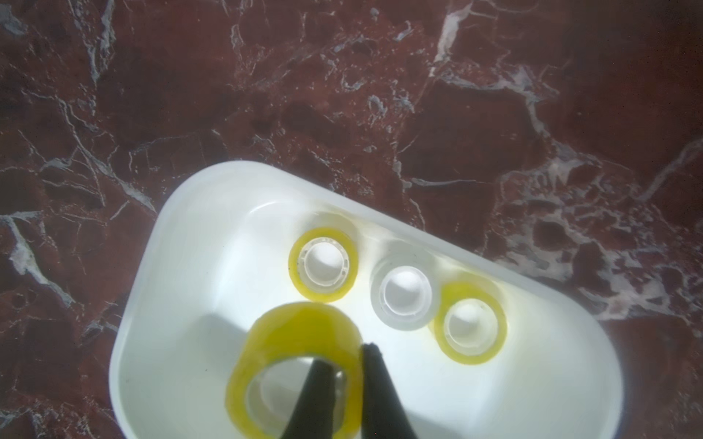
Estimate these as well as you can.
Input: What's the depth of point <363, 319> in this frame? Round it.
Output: 0.18 m
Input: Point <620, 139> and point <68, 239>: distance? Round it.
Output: 0.43 m
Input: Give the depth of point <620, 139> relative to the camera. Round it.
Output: 0.17 m
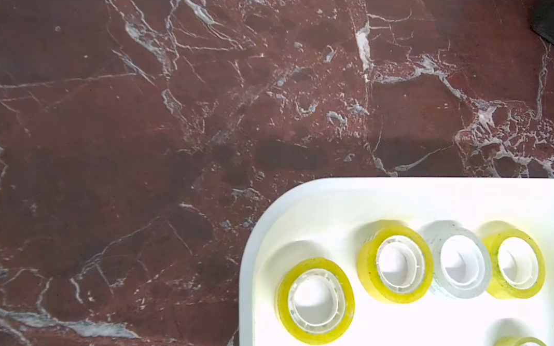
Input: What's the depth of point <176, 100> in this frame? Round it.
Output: 0.25 m
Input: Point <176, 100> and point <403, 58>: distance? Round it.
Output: 0.19 m
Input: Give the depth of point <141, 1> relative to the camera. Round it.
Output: 0.28 m
